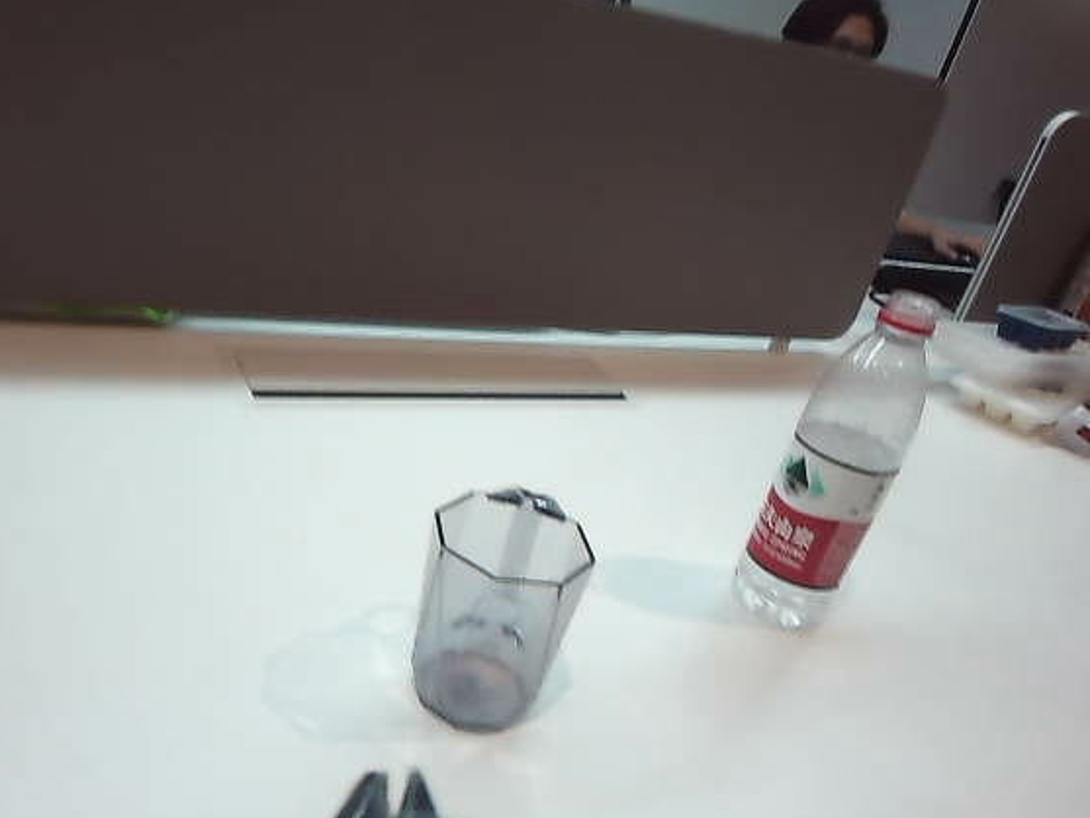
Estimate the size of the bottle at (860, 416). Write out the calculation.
Real size ≈ 22.6 cm
Opposite edges: (773, 621), (912, 295)
Apparent size = √((912 − 773)² + (621 − 295)²) = 354 px
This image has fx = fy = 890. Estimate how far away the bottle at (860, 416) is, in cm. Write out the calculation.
Distance = focal length × real size / apparent size = 890 × 22.6 / 354 = 56.8 cm
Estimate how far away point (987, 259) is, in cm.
135.0
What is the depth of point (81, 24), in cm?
66.6
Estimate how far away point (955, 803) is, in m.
0.48
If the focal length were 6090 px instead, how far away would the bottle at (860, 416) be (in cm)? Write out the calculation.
Distance = focal length × real size / apparent size = 6090 × 22.6 / 354 = 388.8 cm
